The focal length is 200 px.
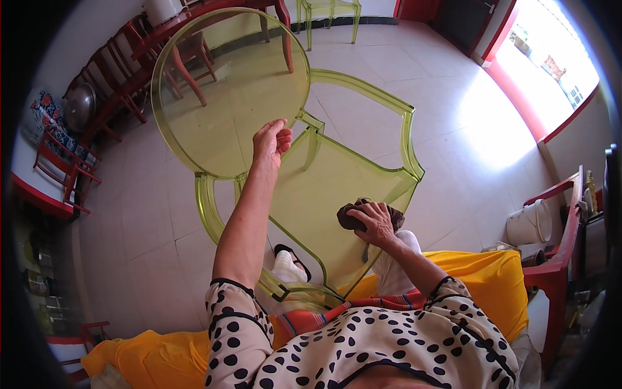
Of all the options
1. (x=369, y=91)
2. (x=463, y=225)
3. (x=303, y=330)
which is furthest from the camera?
(x=463, y=225)

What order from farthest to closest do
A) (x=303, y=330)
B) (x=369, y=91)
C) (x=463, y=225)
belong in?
(x=463, y=225) > (x=369, y=91) > (x=303, y=330)

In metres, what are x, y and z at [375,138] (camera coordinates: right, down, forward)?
(0.368, -0.363, 1.175)

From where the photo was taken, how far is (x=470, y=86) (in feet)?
5.33

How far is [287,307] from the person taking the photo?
1.498 feet

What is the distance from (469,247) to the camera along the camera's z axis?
3.166 feet

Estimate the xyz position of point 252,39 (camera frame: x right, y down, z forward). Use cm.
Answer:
(-68.4, -167.3, 153.6)

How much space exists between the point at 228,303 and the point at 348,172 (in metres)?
0.97

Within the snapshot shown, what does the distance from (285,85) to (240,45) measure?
1.10m

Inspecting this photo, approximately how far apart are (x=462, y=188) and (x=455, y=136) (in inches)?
18.29

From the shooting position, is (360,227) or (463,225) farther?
(463,225)

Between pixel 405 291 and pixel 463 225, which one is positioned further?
pixel 463 225

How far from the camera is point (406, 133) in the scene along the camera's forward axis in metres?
0.51

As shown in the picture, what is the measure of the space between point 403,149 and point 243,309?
1.863 feet

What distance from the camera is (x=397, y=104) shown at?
1.502ft

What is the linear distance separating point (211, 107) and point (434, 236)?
1.80 meters

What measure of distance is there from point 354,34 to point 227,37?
132.3cm

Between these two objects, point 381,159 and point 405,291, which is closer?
point 405,291

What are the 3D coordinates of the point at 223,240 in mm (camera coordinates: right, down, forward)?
(-149, 70, 290)

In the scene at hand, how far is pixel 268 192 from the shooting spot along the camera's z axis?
1.136 feet

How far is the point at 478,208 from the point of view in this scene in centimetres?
106.5

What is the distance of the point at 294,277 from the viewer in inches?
20.50

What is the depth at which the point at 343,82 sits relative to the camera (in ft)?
1.56
